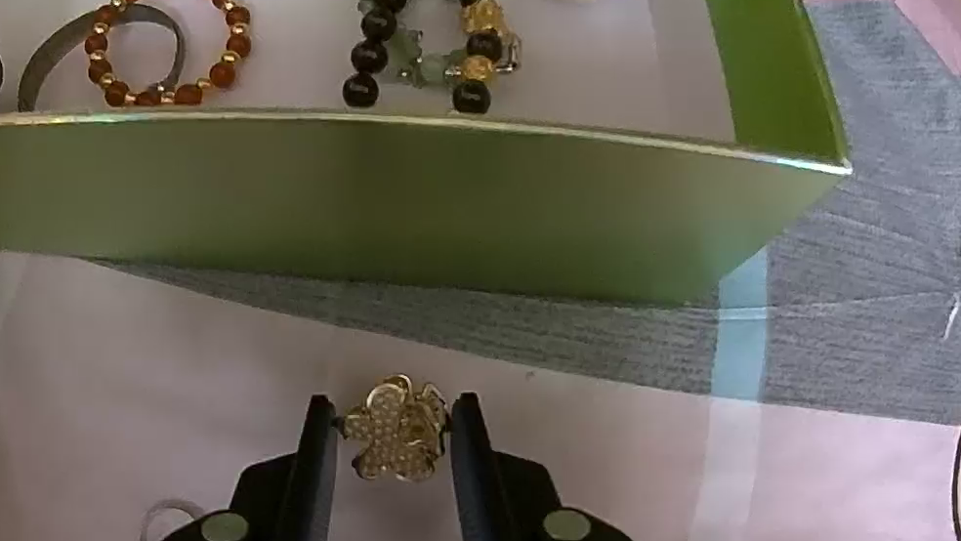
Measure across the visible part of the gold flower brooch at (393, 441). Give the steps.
Real size ≈ 2.1 cm
Edges: (392, 477), (397, 375)
Size in the image = √((397 - 392)² + (477 - 375)²) = 102 px
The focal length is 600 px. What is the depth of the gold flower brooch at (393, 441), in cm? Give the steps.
Distance = focal length × real size / size in the image = 600 × 2.1 / 102 = 12.4 cm
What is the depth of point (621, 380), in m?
0.13
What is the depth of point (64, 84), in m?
0.17
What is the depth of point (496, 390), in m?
0.13
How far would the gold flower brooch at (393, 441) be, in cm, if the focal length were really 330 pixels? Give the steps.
Distance = focal length × real size / size in the image = 330 × 2.1 / 102 = 6.8 cm
